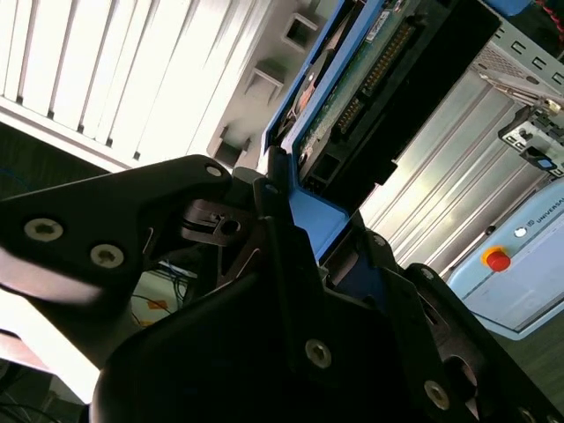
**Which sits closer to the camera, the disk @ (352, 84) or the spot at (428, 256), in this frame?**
the disk @ (352, 84)

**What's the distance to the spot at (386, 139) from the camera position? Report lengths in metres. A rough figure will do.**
0.12 m

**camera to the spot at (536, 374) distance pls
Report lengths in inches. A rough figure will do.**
81 in

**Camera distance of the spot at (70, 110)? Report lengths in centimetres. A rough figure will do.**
46 cm

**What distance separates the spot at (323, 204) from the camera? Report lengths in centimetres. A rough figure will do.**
13 cm

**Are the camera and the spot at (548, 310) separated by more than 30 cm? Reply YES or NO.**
YES

